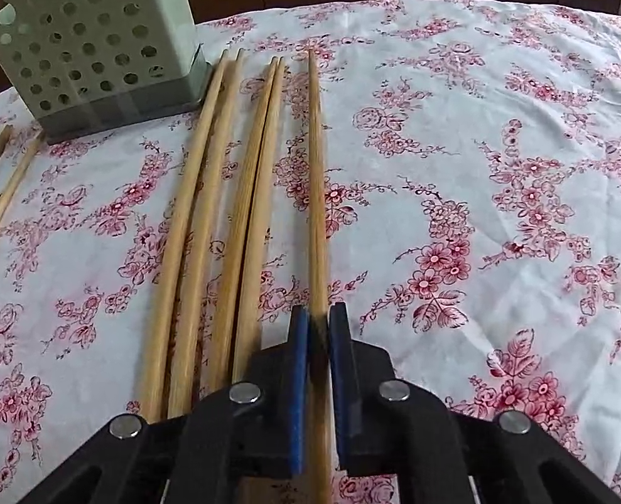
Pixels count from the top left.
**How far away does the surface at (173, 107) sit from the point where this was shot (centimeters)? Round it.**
That's 21 centimeters.

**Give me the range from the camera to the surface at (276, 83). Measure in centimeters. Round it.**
About 21 centimeters.

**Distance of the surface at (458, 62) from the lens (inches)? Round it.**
That's 8 inches.

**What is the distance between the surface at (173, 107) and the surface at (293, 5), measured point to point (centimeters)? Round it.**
I'd say 117 centimeters.

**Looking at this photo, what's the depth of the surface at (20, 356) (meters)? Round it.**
Depth: 0.13 meters.

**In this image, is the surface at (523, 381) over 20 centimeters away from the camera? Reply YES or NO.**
NO

